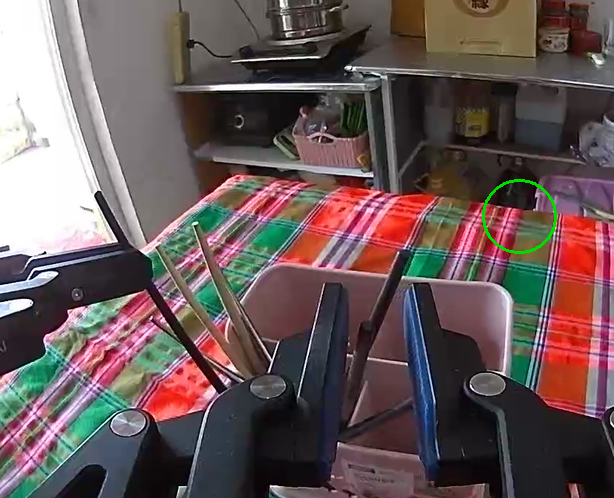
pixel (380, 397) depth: 9.6 in
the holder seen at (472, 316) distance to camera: 9.6 in
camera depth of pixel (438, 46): 44.7 in
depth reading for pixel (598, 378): 12.1 in
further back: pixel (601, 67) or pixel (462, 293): pixel (601, 67)
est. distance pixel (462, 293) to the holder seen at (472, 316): 0.6 in
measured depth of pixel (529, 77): 36.1 in
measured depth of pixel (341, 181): 53.9 in
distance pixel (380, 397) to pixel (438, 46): 45.0 in
